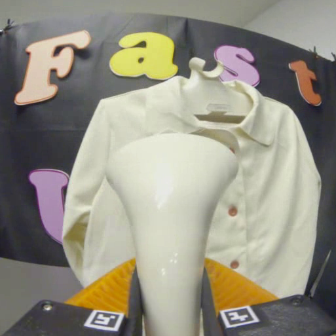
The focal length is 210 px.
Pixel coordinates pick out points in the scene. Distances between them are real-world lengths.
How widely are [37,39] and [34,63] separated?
15.2cm

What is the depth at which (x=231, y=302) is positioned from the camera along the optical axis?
0.078 m

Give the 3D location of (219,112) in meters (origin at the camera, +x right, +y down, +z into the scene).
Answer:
(0.081, -0.100, 0.320)

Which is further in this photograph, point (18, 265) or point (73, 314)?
point (18, 265)

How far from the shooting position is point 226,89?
350 millimetres

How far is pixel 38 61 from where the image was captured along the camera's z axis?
1.815 feet

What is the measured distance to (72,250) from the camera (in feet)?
0.869

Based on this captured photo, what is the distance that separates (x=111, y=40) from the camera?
0.626 m

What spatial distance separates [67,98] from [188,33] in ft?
1.823

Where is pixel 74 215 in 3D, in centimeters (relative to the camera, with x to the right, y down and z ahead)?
(-12.3, 7.3, 25.9)

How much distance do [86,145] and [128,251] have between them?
177mm

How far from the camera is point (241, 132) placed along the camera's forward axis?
0.308 m

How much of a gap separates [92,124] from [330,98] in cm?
107.0

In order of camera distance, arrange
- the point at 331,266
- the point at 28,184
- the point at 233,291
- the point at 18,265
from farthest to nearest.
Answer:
the point at 331,266 > the point at 28,184 > the point at 18,265 > the point at 233,291

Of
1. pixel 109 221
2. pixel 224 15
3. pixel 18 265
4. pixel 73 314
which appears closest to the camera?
pixel 73 314

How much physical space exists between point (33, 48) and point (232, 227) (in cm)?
87.7

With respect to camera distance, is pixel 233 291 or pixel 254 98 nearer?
pixel 233 291

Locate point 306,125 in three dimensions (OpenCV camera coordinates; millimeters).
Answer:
(580, -202, 754)

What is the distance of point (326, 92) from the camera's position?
0.789 metres

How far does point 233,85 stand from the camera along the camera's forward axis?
1.203 ft

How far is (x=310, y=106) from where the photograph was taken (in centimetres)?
77.3

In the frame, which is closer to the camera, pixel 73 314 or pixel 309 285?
pixel 73 314

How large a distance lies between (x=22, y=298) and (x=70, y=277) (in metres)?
0.123
